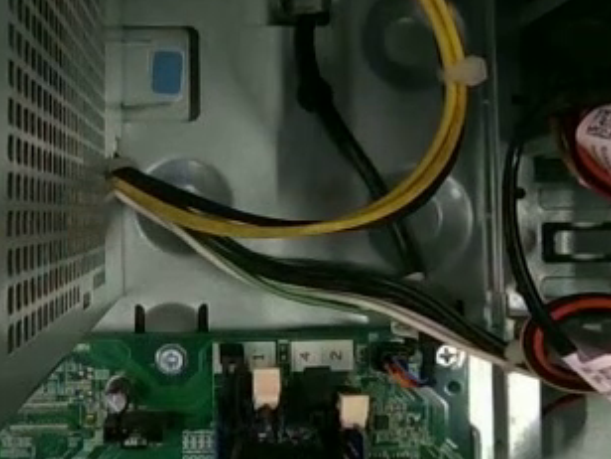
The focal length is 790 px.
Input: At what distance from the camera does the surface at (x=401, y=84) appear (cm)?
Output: 22.6 centimeters.
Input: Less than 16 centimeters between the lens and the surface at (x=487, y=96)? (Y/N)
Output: N.
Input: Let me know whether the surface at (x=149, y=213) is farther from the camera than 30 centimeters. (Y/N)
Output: N.
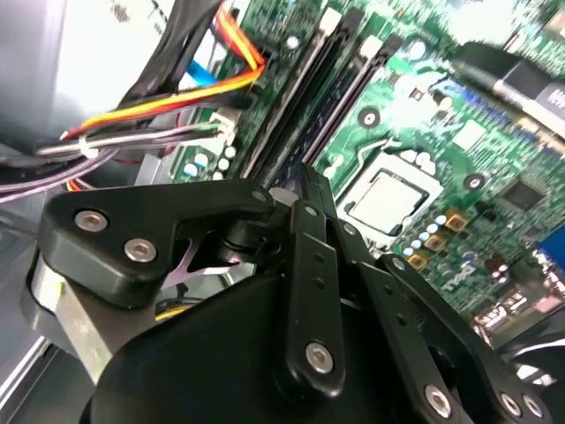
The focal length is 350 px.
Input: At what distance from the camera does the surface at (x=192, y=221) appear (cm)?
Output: 9.3 centimeters.
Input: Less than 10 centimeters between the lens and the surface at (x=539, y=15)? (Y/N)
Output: N.
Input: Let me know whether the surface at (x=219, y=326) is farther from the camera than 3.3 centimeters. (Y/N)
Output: Y.
